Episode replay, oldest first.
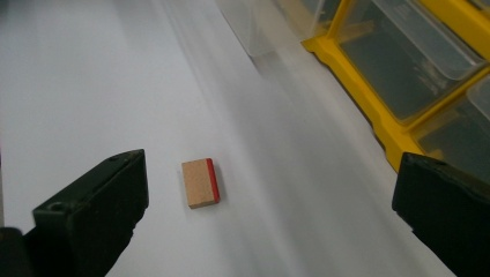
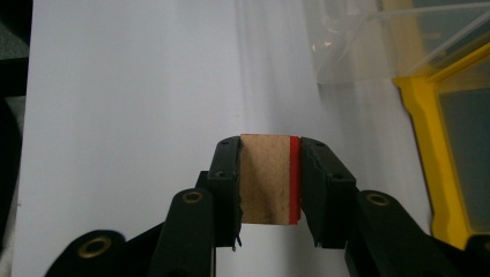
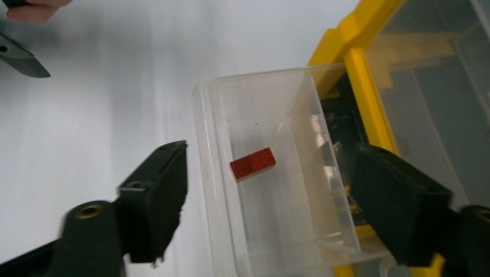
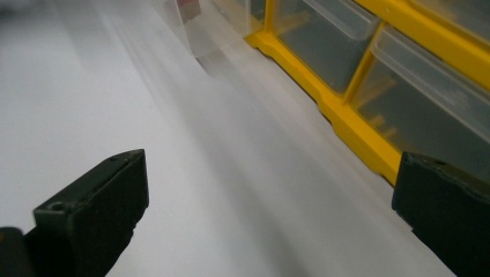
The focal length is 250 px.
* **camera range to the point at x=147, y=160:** 0.226m
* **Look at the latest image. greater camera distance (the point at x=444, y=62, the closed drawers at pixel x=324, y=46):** The closed drawers at pixel x=324, y=46
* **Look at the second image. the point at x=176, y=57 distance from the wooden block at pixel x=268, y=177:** 0.169m
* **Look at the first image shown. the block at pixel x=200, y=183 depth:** 0.197m
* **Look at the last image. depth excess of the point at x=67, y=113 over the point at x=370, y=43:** 0.084m
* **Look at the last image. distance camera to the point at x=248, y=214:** 0.200m
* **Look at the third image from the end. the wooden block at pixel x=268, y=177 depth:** 0.085m
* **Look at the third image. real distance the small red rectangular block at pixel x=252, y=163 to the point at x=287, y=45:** 0.167m
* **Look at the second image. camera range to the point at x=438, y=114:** 0.185m
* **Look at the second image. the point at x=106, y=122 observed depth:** 0.205m
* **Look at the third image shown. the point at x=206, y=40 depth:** 0.290m
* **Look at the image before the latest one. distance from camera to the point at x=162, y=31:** 0.289m
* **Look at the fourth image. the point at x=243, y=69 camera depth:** 0.282m
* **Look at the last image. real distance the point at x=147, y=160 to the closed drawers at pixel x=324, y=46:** 0.186m
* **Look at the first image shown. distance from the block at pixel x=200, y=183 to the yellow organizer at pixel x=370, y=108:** 0.168m
